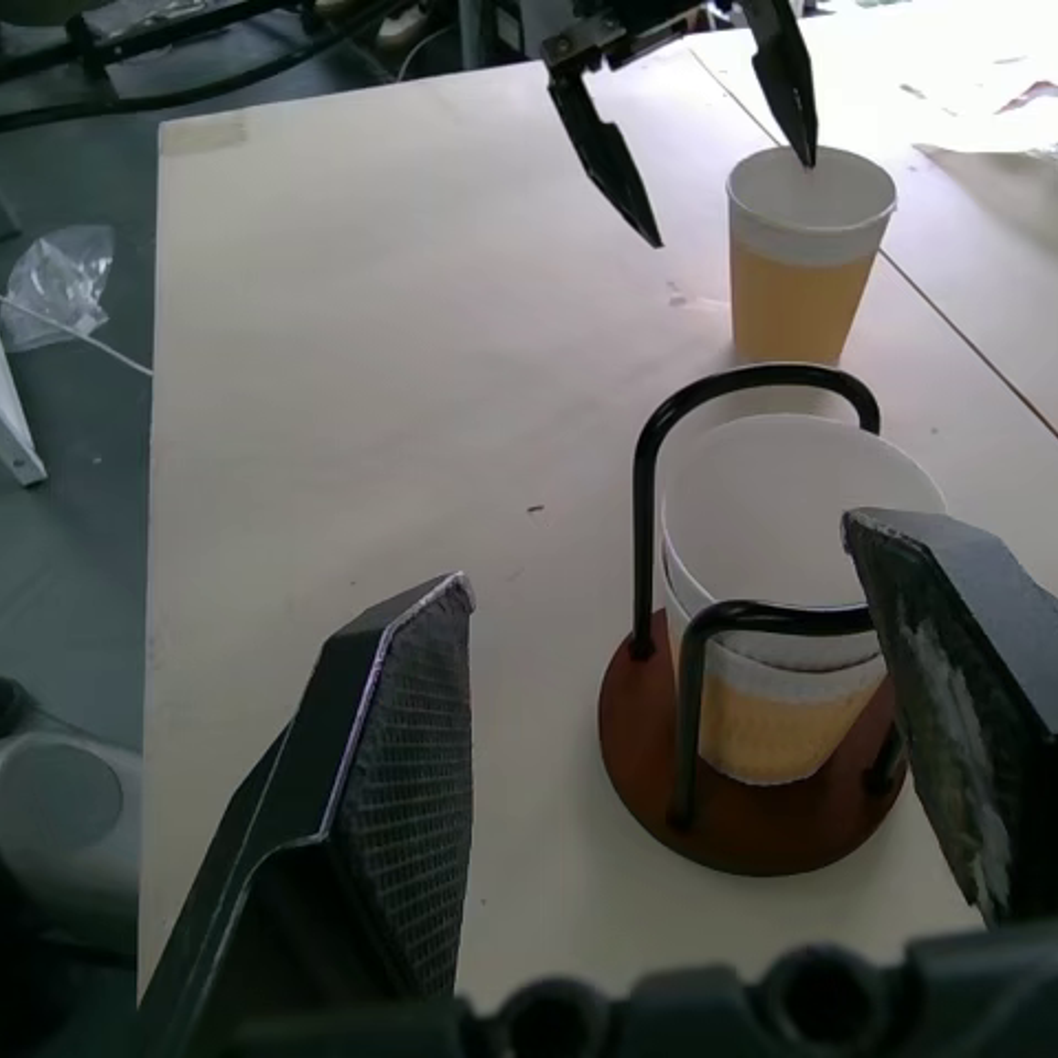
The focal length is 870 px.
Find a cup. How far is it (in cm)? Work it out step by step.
Location: (807, 225)
Endpoints: (730, 254), (873, 254)
Apparent size = 873 - 730 = 143 px
Real size ≈ 6.2 cm
Depth = focal length · real size / apparent size = 870 · 6.2 / 143 = 37.7 cm
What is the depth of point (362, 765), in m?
0.068
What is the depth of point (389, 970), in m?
0.067
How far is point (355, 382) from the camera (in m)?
0.428
